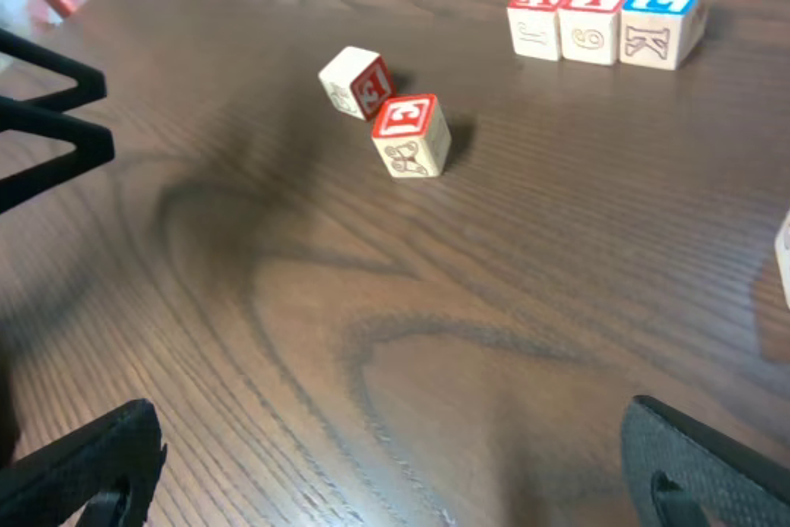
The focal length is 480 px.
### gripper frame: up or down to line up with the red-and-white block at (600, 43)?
Up.

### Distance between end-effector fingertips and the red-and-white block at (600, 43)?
23.7 cm.

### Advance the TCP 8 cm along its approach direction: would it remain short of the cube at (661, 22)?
Yes.

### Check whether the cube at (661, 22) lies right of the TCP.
Yes.

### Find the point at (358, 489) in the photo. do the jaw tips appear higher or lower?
Higher.

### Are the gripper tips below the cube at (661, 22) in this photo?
Yes.

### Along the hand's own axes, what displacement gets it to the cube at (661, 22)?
Right 12.8 cm, up 8.1 cm and forward 17.4 cm.

